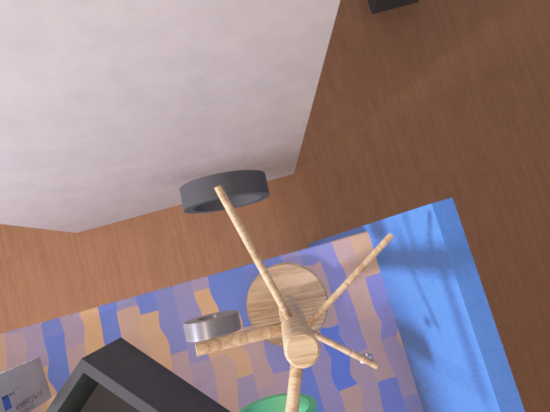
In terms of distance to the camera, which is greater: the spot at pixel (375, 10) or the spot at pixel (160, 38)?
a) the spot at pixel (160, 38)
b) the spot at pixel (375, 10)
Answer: b
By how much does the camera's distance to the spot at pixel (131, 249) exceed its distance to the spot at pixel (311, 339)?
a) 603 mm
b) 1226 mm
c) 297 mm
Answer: b
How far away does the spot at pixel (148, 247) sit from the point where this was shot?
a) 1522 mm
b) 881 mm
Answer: a
